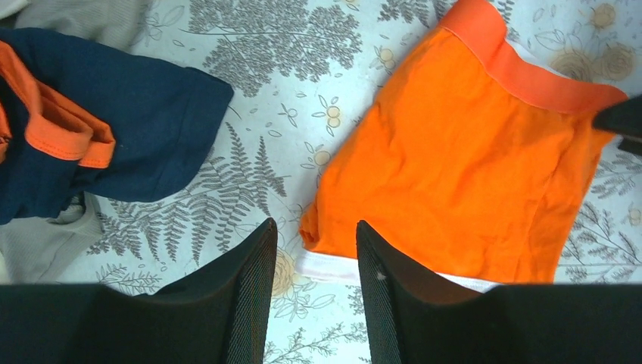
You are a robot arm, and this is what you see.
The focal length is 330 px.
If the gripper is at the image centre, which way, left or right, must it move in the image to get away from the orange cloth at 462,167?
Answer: left
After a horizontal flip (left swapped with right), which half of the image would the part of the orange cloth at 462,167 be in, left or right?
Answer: left
